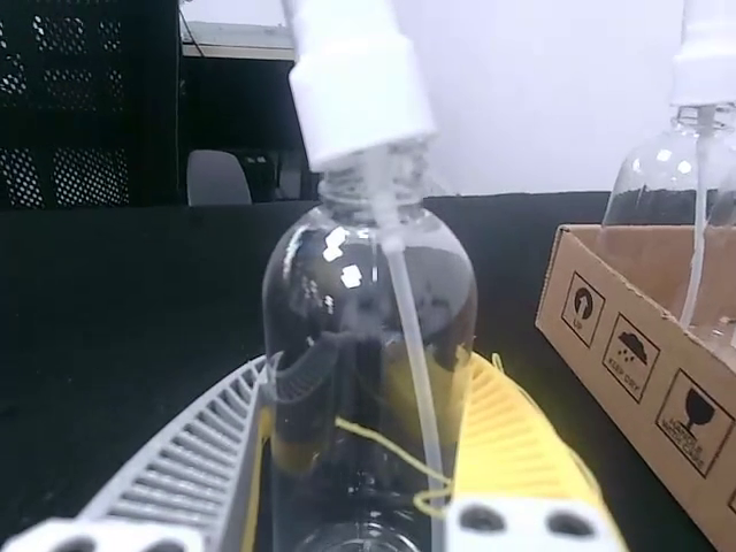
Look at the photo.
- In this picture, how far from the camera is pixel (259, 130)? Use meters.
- 1.476 meters
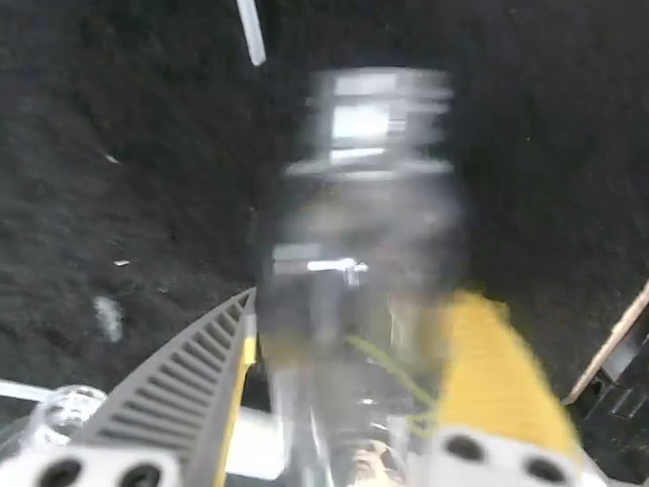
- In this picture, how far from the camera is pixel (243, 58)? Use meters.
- 0.121 meters
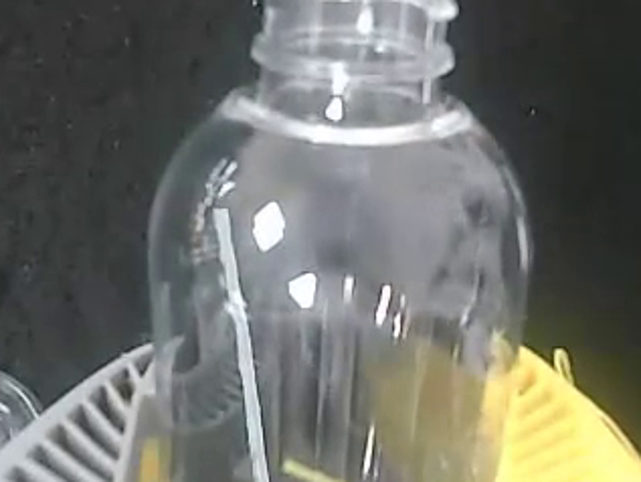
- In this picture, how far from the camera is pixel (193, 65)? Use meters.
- 0.241 meters
